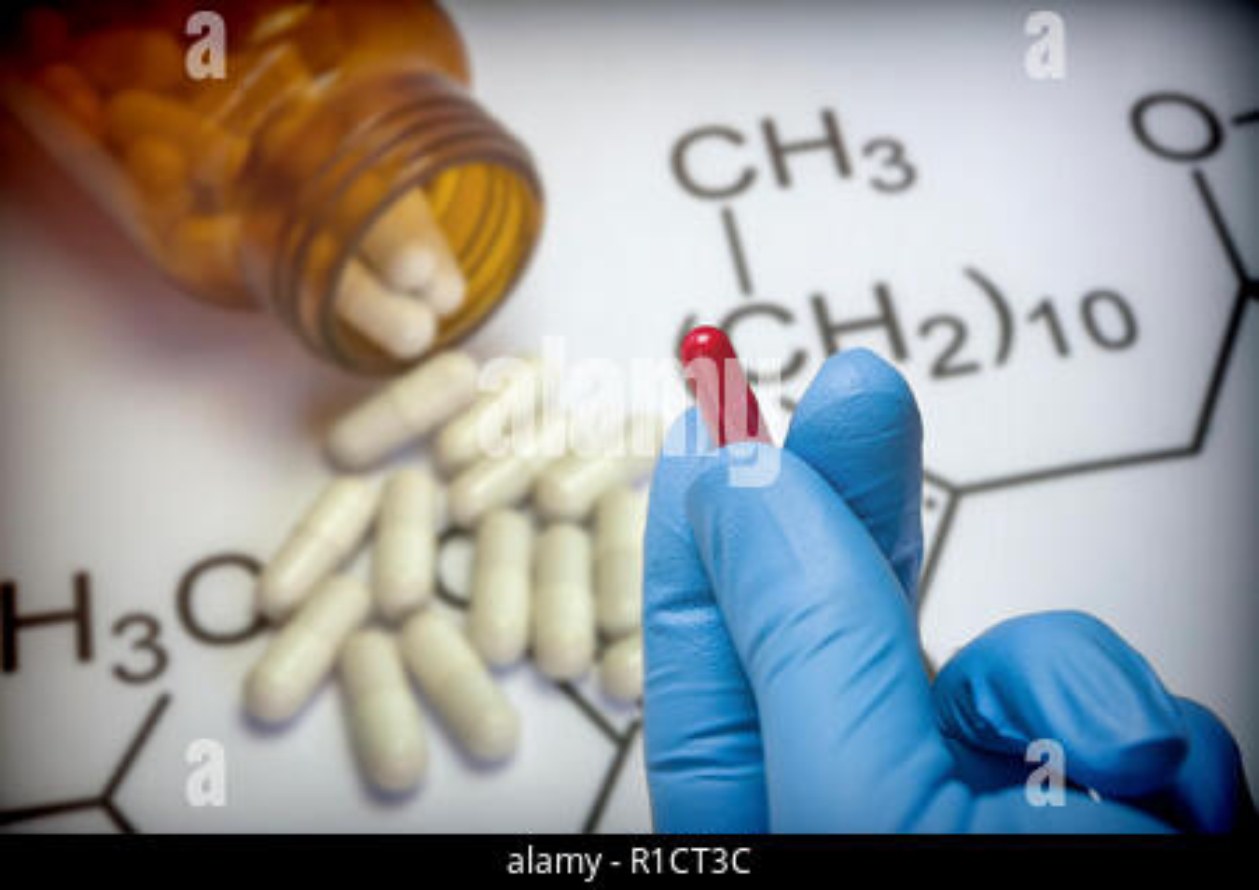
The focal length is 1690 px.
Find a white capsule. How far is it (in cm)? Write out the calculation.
Location: (381, 712)
Edge pixels: (362, 631), (404, 790)
Size in the image = √((404 - 362)² + (790 - 631)²) = 164 px
True size ≈ 1.9 cm
Distance from the camera = focal length · true size / size in the image = 1690 · 1.9 / 164 = 19.6 cm
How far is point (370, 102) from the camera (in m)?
0.196
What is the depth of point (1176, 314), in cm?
22.1
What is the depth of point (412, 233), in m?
0.206
